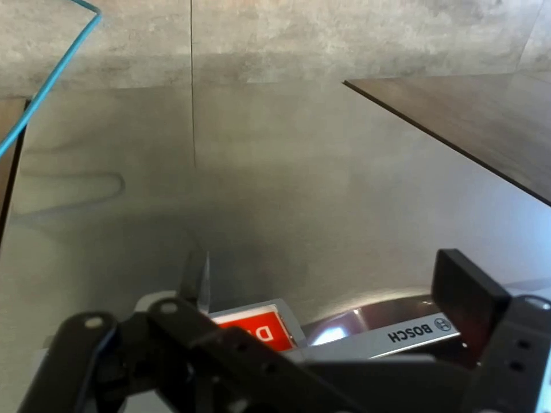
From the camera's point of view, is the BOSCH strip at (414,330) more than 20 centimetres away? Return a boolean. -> True
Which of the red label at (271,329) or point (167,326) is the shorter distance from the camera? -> point (167,326)
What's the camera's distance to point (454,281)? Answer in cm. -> 15.2
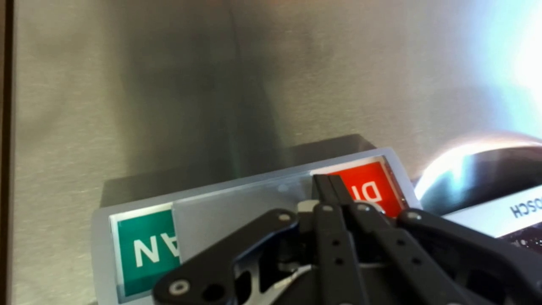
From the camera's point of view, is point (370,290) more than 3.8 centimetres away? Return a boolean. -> True
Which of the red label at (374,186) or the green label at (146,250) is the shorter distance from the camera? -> green label
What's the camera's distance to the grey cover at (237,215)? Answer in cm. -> 16.8
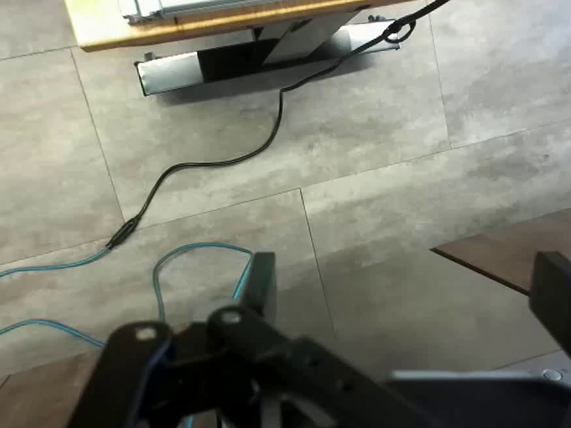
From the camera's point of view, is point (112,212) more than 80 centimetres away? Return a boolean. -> True
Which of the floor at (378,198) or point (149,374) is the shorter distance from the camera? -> point (149,374)
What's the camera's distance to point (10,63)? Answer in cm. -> 115.2
